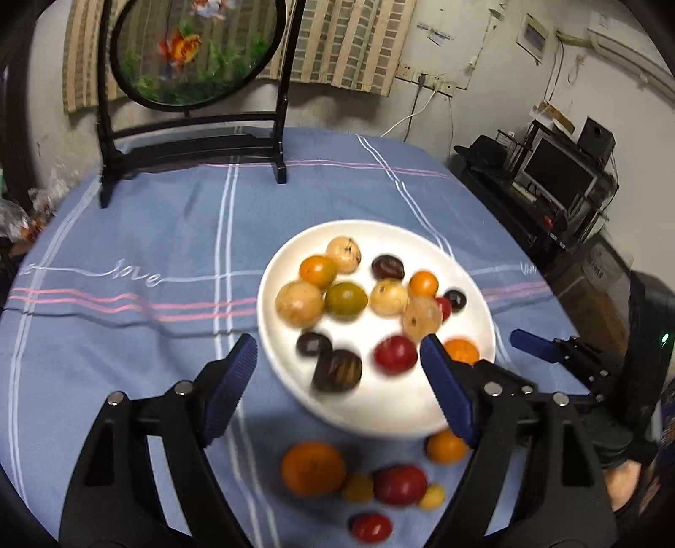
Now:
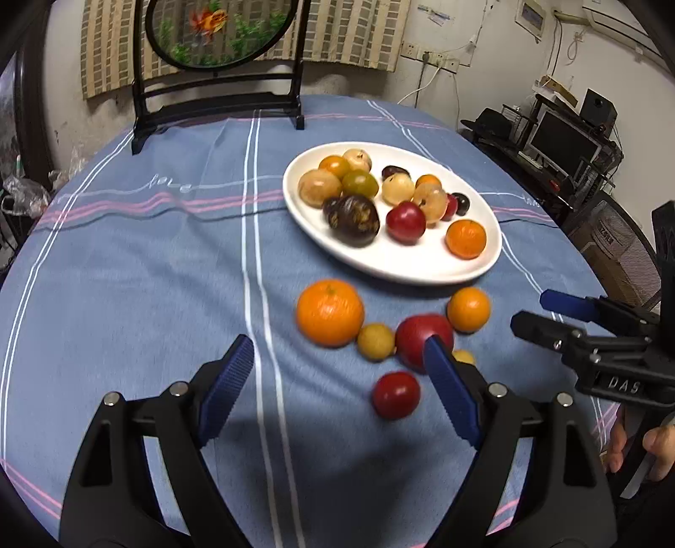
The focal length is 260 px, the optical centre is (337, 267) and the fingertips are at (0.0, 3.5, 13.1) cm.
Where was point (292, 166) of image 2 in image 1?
[270, 270]
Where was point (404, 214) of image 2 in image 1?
[393, 356]
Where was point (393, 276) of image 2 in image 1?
[376, 434]
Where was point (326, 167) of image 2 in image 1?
[307, 273]
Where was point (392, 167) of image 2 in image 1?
[383, 258]
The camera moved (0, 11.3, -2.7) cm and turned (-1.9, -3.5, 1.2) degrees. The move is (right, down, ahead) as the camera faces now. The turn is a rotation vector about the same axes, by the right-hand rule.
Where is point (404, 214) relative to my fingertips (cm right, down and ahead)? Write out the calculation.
In image 1: (393, 356)
Lens distortion: small
With the camera's turn undone = (393, 356) rotated by (1.9, 3.5, -1.2) degrees = (411, 346)
Shift in y = 346 - 214 = 132 px
Pixels from centre = 346 - 267 = 79 px
Depth = (focal length × move down - pixels from centre × move ahead) / shift = (260 × 11.3 - 79 × (-2.7)) / 132 = (2938 - (-213.3)) / 132 = 3151.3 / 132 = 23.9 cm
Right of the camera ≈ 6.4 cm
Down from the camera ≈ -5.1 cm
From the fingertips = (right, down, depth) - fingertips = (6.4, -5.1, 23.9) - (0.0, 3.5, 13.1) = (6.4, -8.6, 10.8) cm
Is that point where the fingertips would close? no
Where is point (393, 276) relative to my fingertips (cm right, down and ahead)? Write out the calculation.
In image 1: (376, 434)
Lens distortion: too large to triangulate
Depth ≈ 18.9 cm
Right of the camera = (x - centre x) × depth / focal length = (393 - 337) × 18.9 / 260 = 4.1 cm
Down from the camera = (y - centre y) × depth / focal length = (276 - 267) × 18.9 / 260 = 0.7 cm
From the fingertips = (right, down, depth) - fingertips = (4.1, 0.7, 18.9) - (0.0, 3.5, 13.1) = (4.1, -2.8, 5.8) cm
Is that point where the fingertips would close? no
